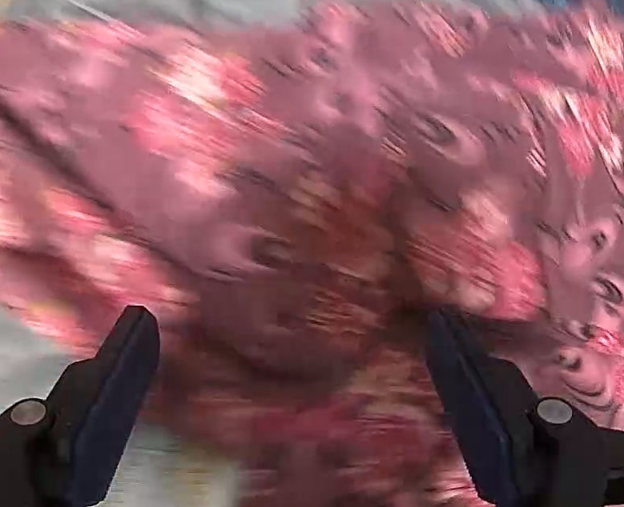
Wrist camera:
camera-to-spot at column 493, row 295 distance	15.9 centimeters
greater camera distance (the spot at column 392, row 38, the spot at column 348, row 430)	the spot at column 392, row 38
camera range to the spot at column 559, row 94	18.6 centimeters
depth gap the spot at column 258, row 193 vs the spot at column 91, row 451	9.3 centimeters
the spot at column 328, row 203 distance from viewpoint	16.7 centimeters
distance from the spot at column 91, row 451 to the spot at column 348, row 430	9.2 centimeters
